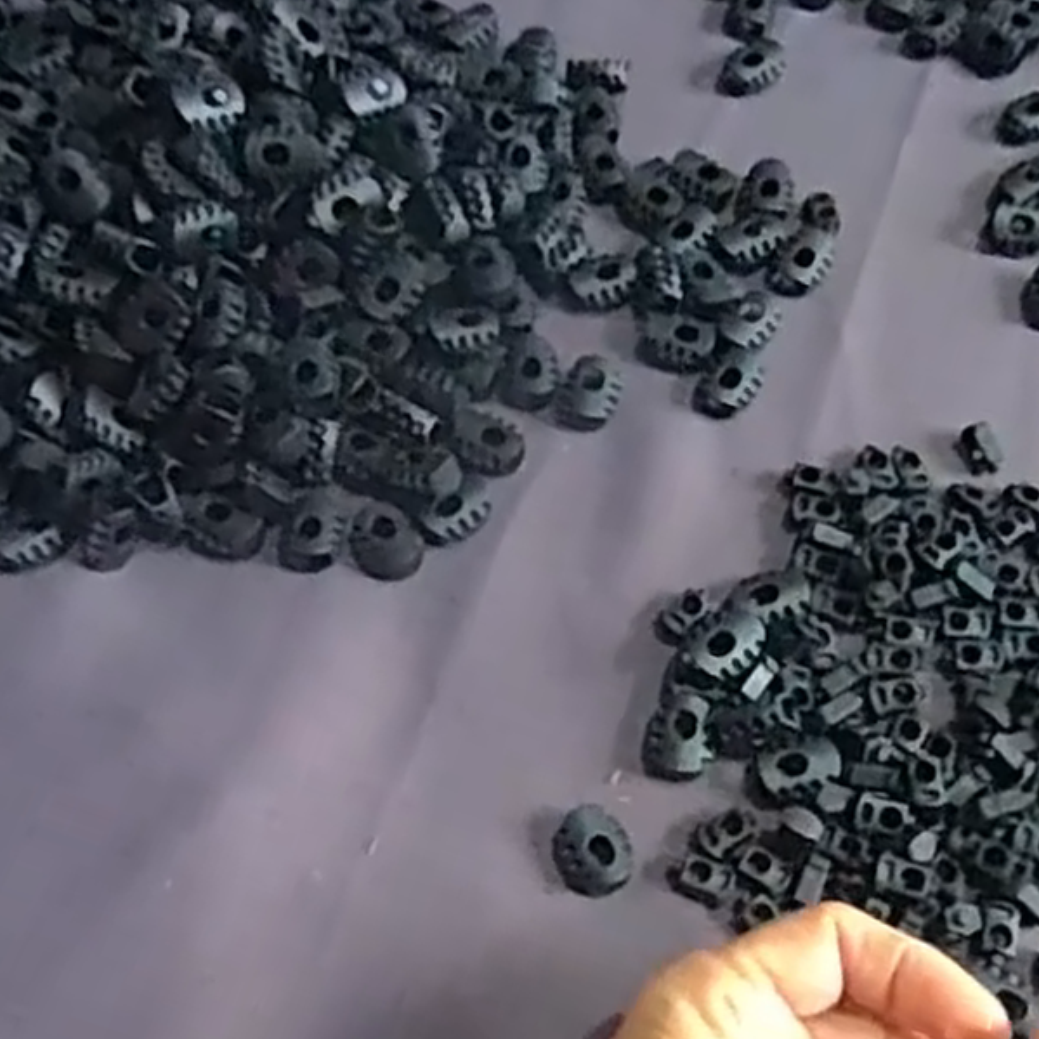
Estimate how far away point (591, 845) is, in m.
0.32
